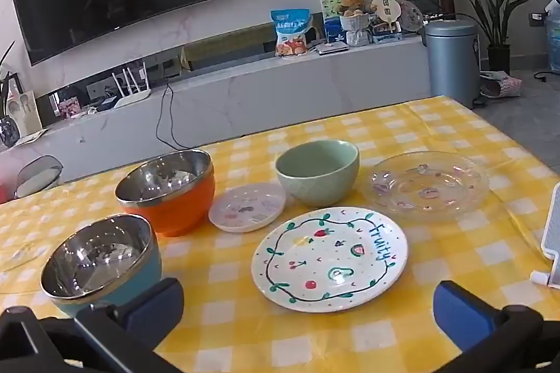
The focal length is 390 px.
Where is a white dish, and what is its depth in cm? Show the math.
Position in the image: (322, 261)
Edge pixels: (253, 279), (406, 241)
Span in the image = √((406 − 253)² + (279 − 241)²) = 158 px
Real span ≈ 13.7 cm
Distance from the camera = focal length × real span / span in the image = 390 × 13.7 / 158 = 33.8 cm
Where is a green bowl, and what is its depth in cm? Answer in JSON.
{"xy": [314, 162], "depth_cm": 45.8}
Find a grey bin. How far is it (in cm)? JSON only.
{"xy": [452, 43], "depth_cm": 145.2}
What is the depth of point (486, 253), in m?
0.31
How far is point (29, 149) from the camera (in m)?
1.69
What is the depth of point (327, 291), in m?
0.31
